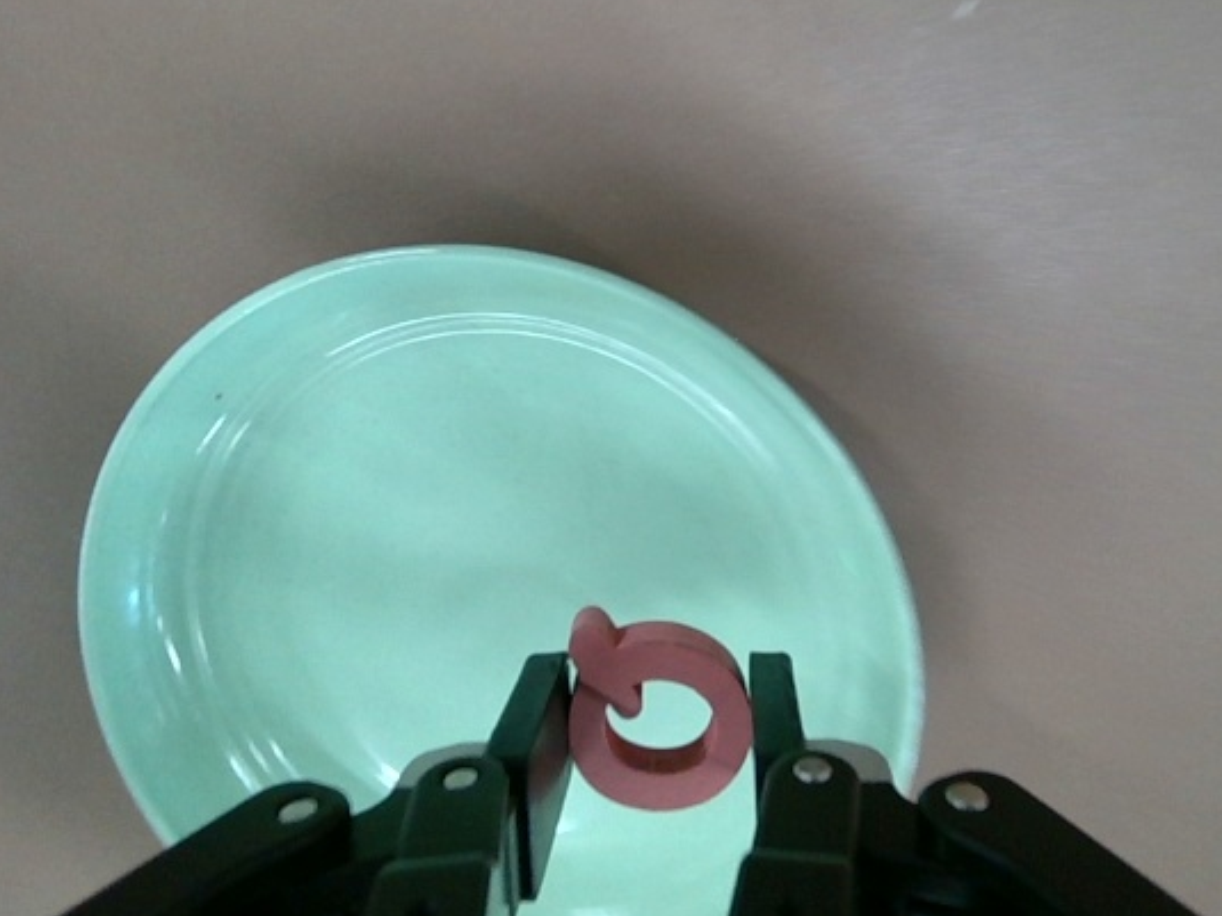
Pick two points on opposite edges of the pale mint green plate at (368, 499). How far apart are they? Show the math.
Actual size ≈ 18.4 cm
Edge pixels: (82, 560), (872, 501)
Size in the image = √((872 − 82)² + (560 − 501)²) = 792 px
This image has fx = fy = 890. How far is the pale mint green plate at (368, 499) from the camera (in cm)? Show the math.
Distance = focal length × actual size / size in the image = 890 × 18.4 / 792 = 20.7 cm
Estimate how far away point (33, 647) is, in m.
0.244
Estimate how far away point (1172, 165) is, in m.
0.188
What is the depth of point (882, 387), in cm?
20.5
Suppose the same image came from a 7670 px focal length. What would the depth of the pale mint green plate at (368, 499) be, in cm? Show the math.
Distance = focal length × actual size / size in the image = 7670 × 18.4 / 792 = 178.2 cm
